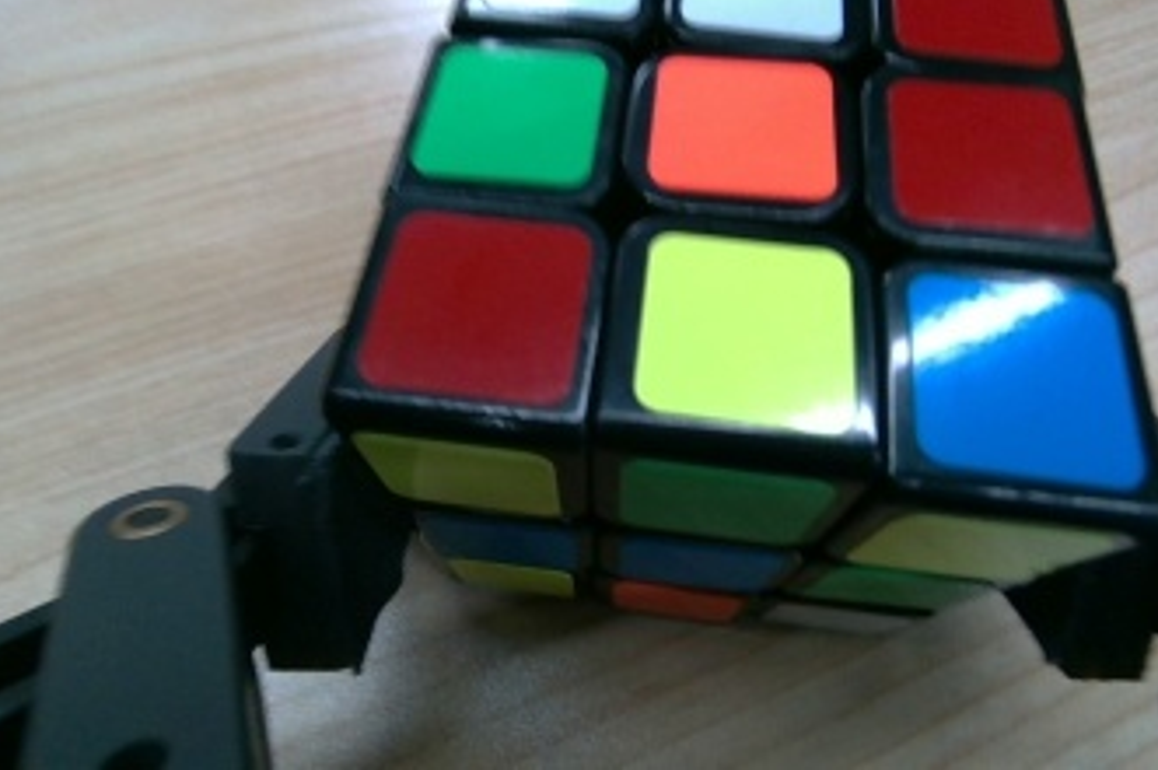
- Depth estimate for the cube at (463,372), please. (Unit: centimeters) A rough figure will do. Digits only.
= 5
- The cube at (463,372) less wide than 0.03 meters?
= yes
